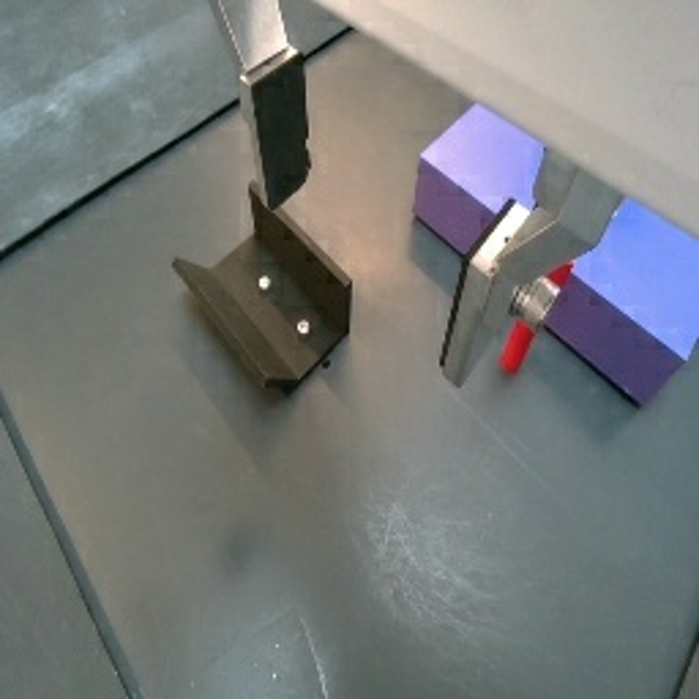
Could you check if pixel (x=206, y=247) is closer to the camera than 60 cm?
yes

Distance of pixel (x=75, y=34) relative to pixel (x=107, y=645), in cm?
41.1 cm

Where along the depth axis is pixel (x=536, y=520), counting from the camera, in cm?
29.2 cm

